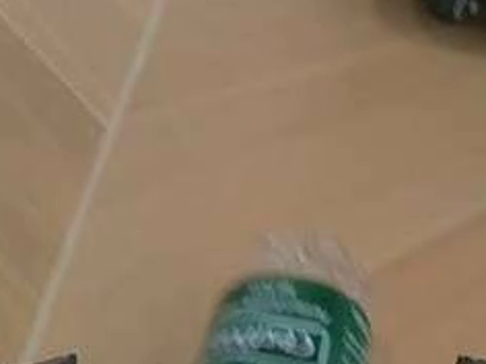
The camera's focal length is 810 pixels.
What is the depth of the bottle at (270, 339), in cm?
27.8
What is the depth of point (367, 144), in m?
0.460
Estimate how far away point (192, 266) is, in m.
0.362
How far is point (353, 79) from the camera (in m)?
0.510
